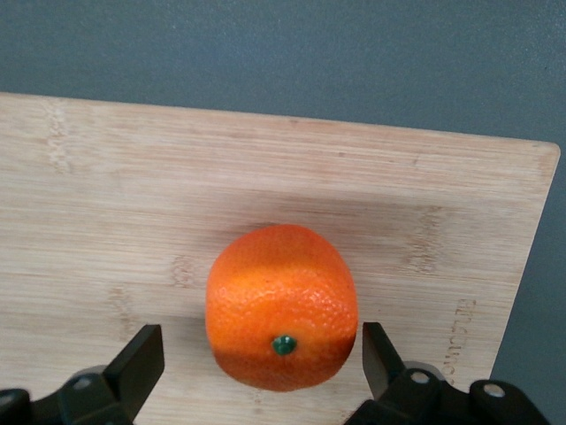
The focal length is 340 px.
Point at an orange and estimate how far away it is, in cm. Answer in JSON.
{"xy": [281, 305], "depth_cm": 12.2}
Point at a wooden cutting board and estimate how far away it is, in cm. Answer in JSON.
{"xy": [125, 198], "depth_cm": 17.0}
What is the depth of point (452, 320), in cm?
18.8
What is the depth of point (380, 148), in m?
0.16
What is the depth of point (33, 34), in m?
0.16
